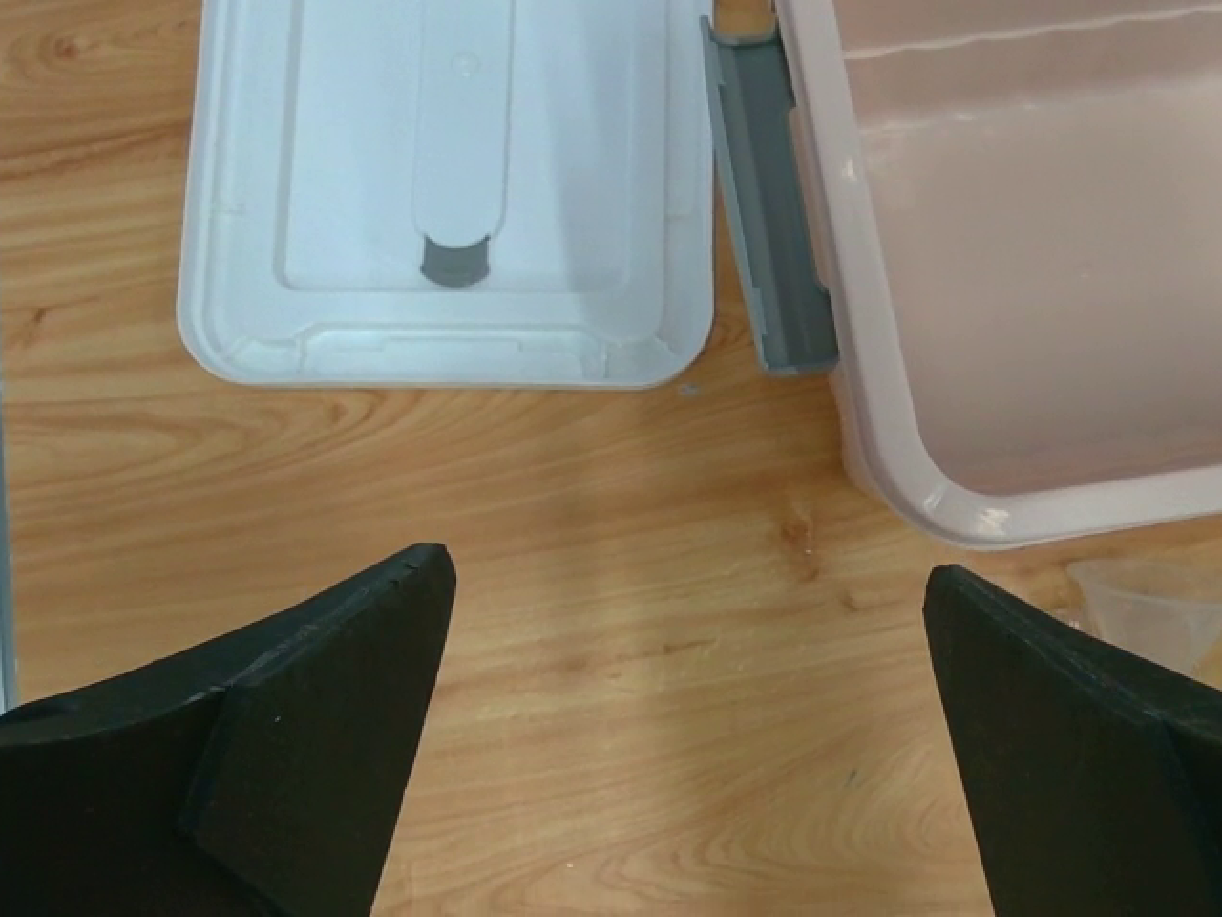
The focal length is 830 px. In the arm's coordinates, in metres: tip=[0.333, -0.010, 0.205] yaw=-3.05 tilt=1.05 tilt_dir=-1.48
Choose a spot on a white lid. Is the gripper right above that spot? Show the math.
White lid: at (463, 123)
Where the gripper would land: (686, 596)
Gap right in the picture ~ -0.103 m
Gap up in the picture ~ 0.203 m
Picture right, in the arm's axes = (cos(yaw), sin(yaw)) = (cos(-3.05), sin(-3.05)) = (-0.996, -0.091)
Picture up, in the arm's axes = (-sin(yaw), cos(yaw)) = (0.091, -0.996)
Move = gap right * picture right + gap up * picture up = -0.103 * (-0.996, -0.091) + 0.203 * (0.091, -0.996) = (0.121, -0.193) m
New position = tip + move = (0.333, -0.010) + (0.121, -0.193) = (0.454, -0.203) m
Length of the move = sqrt(0.121**2 + (-0.193)**2) = 0.228 m
Lined up (within 0.02 m)? 0.228 >= 0.02, so no
